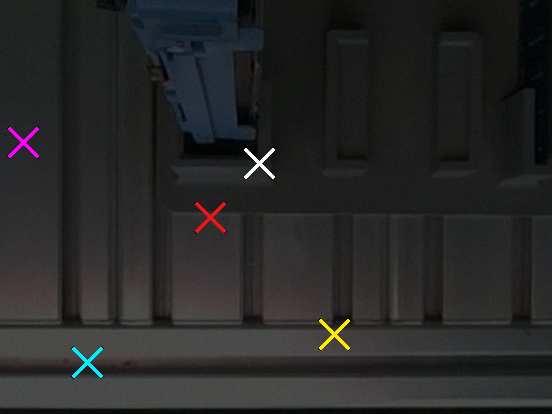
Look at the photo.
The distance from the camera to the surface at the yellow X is 32.2 centimeters.
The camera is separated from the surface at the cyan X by 31.8 centimeters.
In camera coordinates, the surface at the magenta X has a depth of 32.2 centimeters.
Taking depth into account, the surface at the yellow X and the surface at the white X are 8.6 centimeters apart.
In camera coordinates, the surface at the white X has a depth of 28.8 centimeters.
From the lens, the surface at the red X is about 32.3 centimeters away.
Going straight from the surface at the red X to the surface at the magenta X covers 8.8 centimeters.
